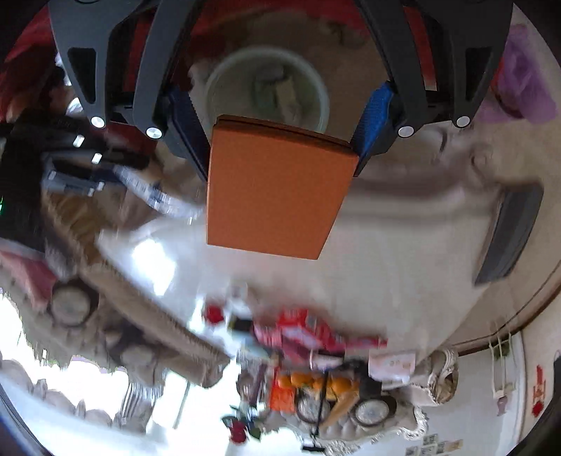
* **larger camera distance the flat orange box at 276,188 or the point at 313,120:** the point at 313,120
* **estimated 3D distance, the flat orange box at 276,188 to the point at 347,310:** 27.5 centimeters
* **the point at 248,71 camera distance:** 36.3 centimeters
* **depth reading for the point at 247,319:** 38.3 centimeters
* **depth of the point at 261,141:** 8.5 centimeters
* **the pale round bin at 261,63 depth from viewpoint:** 34.4 centimeters
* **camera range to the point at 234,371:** 146.0 centimeters
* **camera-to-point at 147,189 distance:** 16.6 centimeters
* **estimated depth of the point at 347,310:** 30.5 centimeters
